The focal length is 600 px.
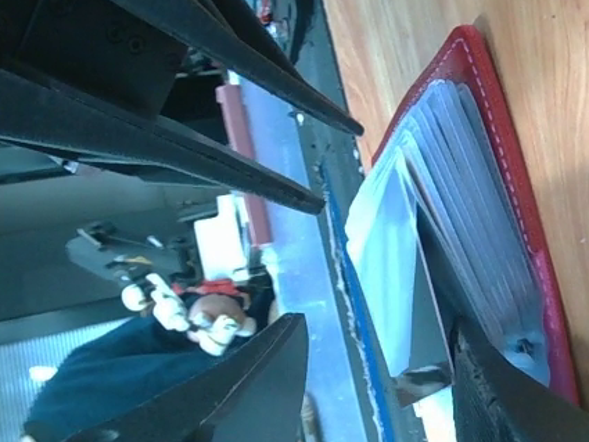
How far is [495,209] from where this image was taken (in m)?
0.134

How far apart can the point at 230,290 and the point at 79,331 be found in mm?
2853

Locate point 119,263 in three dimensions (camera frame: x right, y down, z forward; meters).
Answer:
(-0.310, 0.080, 1.154)

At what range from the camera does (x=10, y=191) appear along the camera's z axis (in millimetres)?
3871

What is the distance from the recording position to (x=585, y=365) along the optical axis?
0.118 metres

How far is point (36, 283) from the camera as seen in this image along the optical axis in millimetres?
3733

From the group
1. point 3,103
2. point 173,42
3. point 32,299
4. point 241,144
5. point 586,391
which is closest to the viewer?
point 586,391

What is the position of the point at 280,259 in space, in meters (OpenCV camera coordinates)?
(-0.012, 0.043, 0.664)

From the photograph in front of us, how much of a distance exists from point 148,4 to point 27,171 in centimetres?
402.1

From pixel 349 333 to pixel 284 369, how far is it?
0.780ft

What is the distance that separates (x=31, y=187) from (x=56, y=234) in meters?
0.329

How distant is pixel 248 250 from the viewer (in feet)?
3.027

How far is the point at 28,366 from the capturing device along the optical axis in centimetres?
367.3

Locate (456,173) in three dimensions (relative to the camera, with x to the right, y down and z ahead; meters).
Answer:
(0.038, -0.011, 0.137)

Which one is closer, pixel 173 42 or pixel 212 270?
pixel 173 42

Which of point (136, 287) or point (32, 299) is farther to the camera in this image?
point (32, 299)

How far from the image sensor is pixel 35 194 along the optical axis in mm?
3867

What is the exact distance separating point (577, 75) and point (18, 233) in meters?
4.058

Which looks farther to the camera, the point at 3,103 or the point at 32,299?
the point at 32,299

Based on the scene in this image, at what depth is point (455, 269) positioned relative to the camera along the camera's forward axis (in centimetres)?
13.3

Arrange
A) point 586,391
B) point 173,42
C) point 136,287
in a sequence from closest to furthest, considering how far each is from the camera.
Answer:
point 586,391 < point 173,42 < point 136,287

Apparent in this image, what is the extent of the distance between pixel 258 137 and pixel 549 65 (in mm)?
568

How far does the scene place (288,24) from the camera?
347mm
